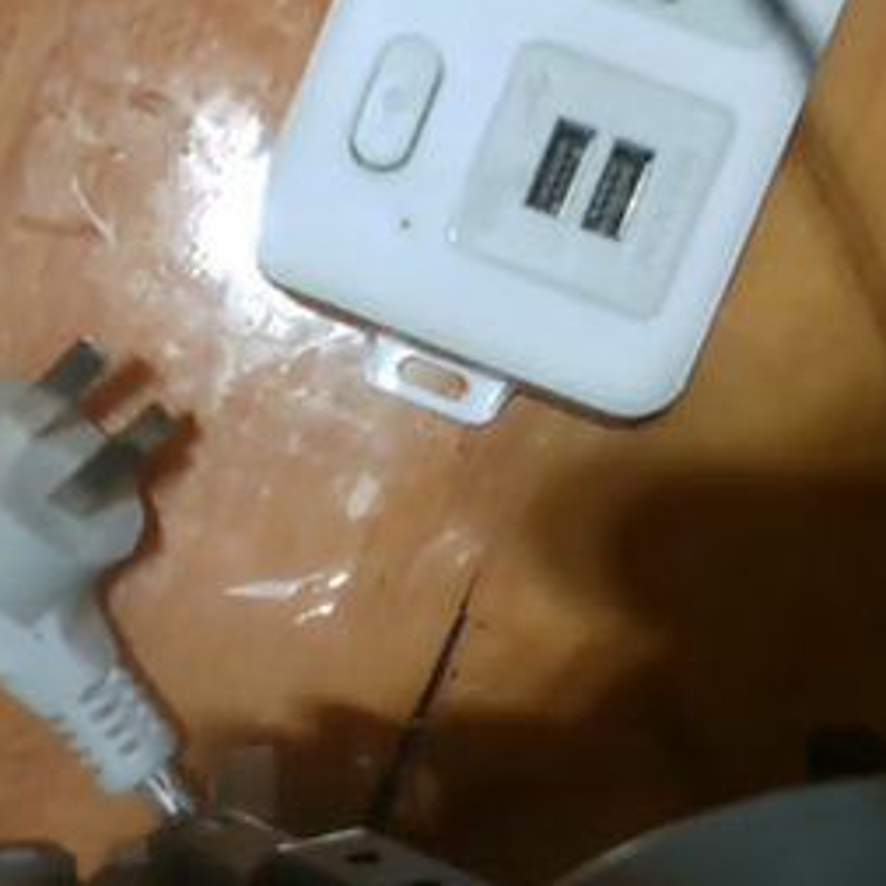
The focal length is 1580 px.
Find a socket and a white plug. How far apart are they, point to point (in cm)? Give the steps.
Socket: at (544, 110), depth ≈ 23.3 cm
White plug: at (22, 506), depth ≈ 23.9 cm
Offset in the image plane ≈ 9.7 cm
Depth offset = 23.9 - 23.3 = 0.6 cm
Total distance = √(offset in the image plane² + depth offset²) = √(9.7² + 0.6²) = 9.7 cm
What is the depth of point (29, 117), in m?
0.27
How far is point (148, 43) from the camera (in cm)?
27.0
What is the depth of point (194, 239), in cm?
26.9
